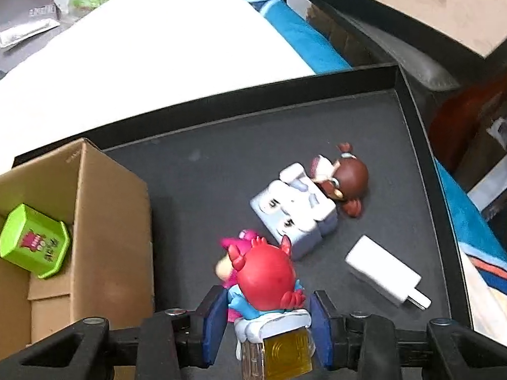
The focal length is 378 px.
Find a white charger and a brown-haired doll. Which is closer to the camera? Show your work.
White charger: at (383, 273), depth ~ 23.1 cm
Brown-haired doll: at (346, 177), depth ~ 26.7 cm
Compare the depths: 23.1 < 26.7
Closer to the camera: white charger
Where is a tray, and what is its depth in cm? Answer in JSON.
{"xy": [426, 156], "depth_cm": 26.9}
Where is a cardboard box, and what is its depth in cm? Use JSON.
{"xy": [107, 237], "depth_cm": 23.2}
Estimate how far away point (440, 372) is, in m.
0.07
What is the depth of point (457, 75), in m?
0.33
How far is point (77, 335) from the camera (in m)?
0.08
